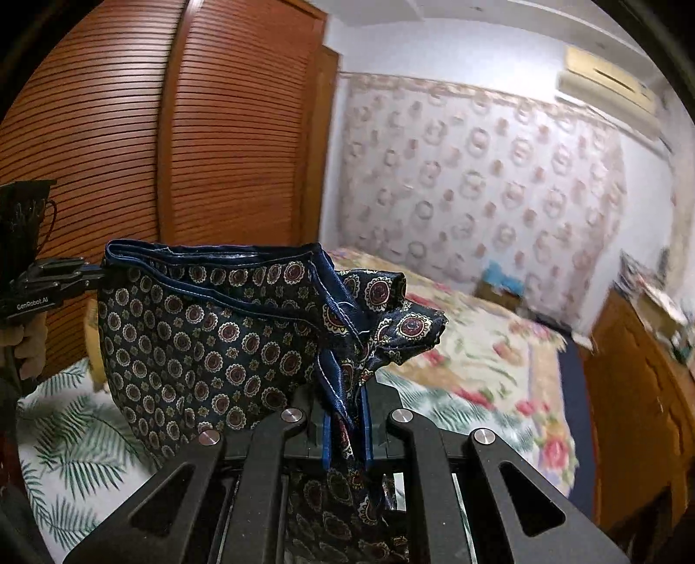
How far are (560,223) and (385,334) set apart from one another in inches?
78.20

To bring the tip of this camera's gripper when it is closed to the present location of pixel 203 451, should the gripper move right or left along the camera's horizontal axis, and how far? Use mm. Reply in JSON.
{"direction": "left", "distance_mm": 39}

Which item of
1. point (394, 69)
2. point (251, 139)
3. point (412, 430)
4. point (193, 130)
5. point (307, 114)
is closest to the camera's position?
point (412, 430)

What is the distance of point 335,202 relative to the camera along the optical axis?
90.61 inches

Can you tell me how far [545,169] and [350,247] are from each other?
1.729 metres

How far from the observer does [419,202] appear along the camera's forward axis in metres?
1.902

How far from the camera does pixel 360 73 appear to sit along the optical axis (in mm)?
1705

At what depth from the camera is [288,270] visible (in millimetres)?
145

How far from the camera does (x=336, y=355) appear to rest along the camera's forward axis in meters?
0.101

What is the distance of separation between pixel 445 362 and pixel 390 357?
0.788 metres

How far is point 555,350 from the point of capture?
93.1cm

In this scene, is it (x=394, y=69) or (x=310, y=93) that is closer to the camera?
(x=310, y=93)

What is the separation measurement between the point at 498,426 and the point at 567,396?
397 millimetres

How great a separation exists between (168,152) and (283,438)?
0.936m

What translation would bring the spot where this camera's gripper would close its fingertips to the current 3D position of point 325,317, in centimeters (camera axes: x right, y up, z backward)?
(-0.9, 2.9, 1.8)

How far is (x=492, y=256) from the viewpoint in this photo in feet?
5.703

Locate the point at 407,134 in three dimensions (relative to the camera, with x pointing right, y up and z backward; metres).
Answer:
(0.468, 1.235, -1.740)

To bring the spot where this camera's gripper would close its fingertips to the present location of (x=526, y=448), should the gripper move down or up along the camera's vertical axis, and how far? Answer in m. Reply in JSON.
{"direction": "down", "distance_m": 0.358}

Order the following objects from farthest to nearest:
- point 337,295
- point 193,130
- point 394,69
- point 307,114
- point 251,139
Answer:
point 394,69 > point 307,114 > point 251,139 > point 193,130 > point 337,295

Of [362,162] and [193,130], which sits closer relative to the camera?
[193,130]

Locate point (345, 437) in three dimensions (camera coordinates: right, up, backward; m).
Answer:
(0.000, -0.046, -0.081)

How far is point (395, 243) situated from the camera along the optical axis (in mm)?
2118

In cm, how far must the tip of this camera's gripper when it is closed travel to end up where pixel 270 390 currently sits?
4.8

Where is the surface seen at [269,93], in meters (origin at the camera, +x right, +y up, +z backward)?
(-0.311, 0.848, -0.853)

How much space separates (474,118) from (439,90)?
0.346 meters

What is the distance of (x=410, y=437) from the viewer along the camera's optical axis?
0.216 feet

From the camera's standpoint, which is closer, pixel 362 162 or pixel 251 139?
pixel 251 139
